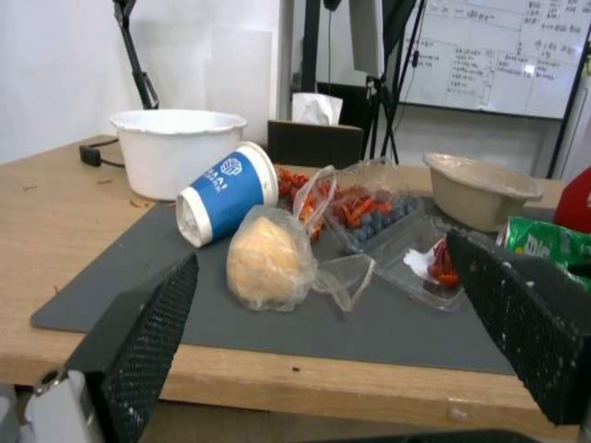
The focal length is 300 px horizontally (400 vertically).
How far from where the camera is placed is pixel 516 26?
2.248m

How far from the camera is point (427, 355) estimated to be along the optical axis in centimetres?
25.8

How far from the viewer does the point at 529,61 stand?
7.581ft

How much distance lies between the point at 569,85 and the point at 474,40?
0.832 m

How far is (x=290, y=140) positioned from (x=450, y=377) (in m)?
0.552

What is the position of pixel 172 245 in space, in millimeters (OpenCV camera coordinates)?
(-153, 21, 378)

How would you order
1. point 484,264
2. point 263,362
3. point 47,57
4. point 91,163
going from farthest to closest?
point 47,57 → point 91,163 → point 263,362 → point 484,264

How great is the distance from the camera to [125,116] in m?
0.535

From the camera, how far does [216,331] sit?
10.35 inches

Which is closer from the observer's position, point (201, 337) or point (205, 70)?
point (201, 337)

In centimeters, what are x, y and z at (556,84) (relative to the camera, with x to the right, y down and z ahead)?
(209.2, -83.1, 235.3)

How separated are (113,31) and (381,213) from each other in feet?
2.496

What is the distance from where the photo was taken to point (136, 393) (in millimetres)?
76

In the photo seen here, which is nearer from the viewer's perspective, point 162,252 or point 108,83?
point 162,252

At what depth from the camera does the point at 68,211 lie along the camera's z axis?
43.8cm

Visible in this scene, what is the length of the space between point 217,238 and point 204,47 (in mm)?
535

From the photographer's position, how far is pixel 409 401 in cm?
22.5

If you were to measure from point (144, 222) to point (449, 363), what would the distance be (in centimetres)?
39.8

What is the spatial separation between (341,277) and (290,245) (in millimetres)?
62

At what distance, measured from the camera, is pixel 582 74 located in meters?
2.316

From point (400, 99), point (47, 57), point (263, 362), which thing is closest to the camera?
point (263, 362)

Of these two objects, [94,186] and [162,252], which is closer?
[162,252]

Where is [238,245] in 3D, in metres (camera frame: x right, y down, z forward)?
(-0.055, 0.016, 0.298)
